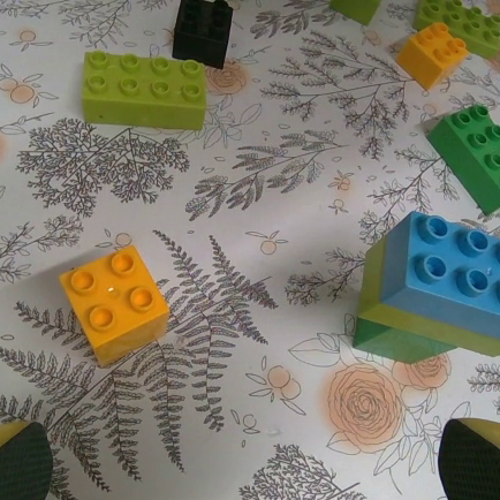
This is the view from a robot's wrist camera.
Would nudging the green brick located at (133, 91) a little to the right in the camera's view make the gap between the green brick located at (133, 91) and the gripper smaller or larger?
Smaller.
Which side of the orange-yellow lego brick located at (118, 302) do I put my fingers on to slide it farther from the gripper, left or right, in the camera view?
Right.
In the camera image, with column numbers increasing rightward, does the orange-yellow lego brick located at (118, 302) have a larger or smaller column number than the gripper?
Smaller.
